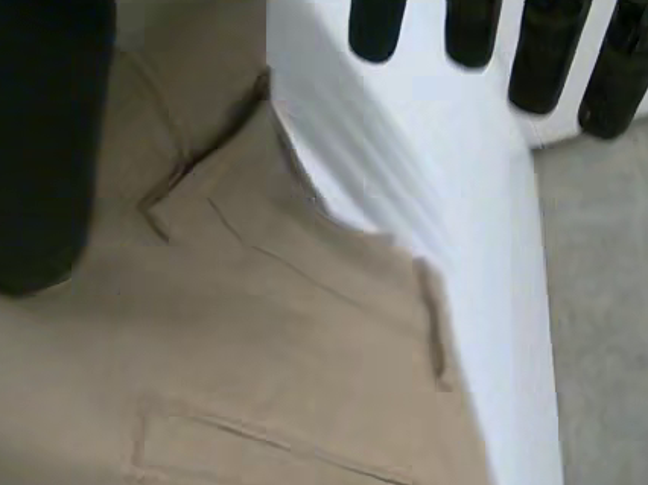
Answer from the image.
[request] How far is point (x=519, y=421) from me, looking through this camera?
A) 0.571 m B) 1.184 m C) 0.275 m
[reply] A
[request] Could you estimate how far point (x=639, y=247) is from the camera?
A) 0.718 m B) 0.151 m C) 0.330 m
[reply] A
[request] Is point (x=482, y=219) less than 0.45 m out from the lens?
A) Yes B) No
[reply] B
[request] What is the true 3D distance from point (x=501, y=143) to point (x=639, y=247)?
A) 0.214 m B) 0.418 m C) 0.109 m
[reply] A
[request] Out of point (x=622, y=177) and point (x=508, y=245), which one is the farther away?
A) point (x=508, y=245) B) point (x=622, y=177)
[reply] B
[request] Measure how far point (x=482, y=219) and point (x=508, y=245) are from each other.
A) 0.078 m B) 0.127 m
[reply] A
